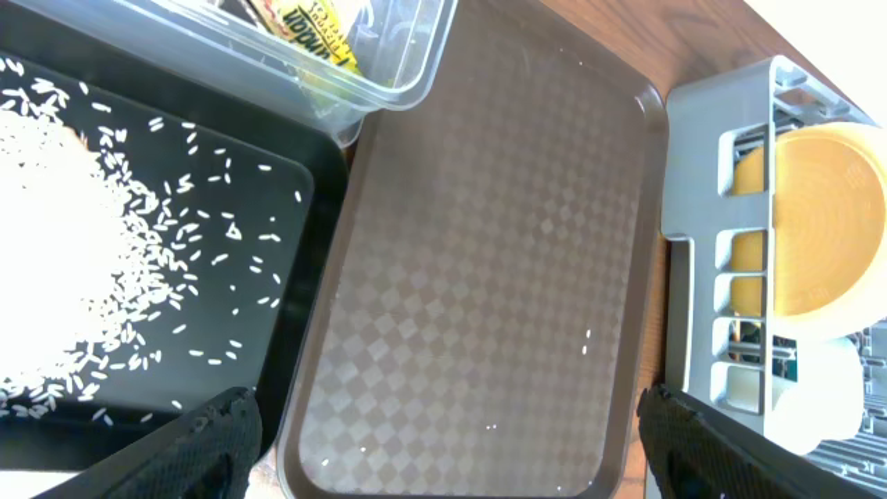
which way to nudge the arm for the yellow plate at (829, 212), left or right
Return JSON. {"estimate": "right"}
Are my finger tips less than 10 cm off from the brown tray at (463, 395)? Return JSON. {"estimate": false}
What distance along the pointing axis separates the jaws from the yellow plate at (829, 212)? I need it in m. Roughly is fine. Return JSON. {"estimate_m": 0.26}
